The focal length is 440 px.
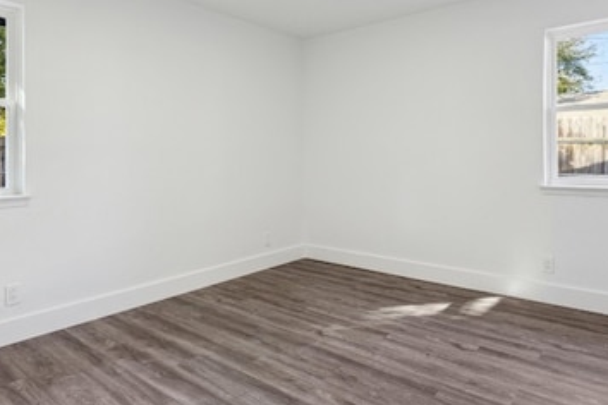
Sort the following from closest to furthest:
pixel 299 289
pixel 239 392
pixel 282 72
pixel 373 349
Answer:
pixel 239 392 → pixel 373 349 → pixel 299 289 → pixel 282 72

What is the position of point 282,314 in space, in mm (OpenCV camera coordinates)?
(-169, 852, 3515)

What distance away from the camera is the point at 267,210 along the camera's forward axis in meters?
4.91

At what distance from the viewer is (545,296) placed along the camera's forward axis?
372cm

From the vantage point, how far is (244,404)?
2307mm

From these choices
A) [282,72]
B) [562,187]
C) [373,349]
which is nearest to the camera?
[373,349]

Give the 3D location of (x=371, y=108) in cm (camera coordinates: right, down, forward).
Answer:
(73, -102, 466)

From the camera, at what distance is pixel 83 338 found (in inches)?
121

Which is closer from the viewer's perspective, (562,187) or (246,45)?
(562,187)

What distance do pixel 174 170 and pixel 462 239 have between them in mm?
2711

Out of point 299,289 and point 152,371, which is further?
point 299,289

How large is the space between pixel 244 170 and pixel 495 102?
250cm

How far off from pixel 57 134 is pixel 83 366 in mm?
1575

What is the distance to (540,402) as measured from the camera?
90.6 inches

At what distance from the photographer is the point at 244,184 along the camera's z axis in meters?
4.61

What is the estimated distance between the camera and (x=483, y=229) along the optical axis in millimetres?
4008

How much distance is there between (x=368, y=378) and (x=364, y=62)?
328 centimetres

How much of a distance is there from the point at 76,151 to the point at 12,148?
394mm

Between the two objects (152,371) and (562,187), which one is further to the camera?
(562,187)

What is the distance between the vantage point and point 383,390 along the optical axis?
7.94ft

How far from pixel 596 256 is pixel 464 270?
1.05 m

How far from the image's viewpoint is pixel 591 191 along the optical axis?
3.42 meters

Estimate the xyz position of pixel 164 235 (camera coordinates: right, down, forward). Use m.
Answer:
(-1.22, 0.27, 3.87)
